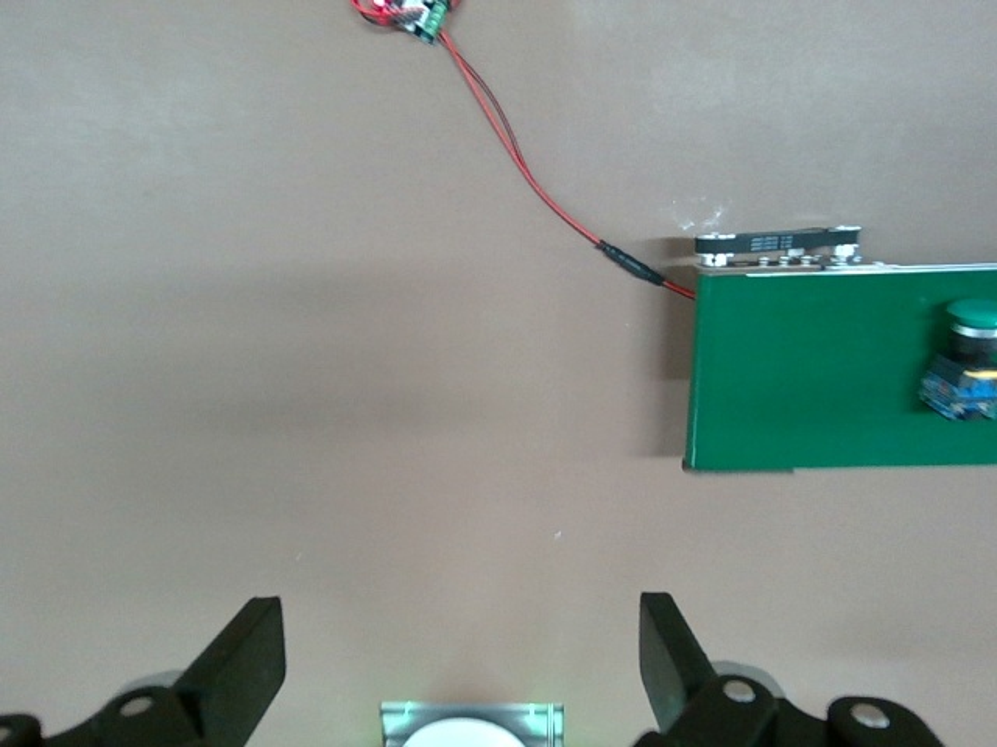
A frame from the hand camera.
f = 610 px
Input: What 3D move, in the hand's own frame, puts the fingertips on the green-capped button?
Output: Right 324 millimetres, up 87 millimetres and forward 244 millimetres.
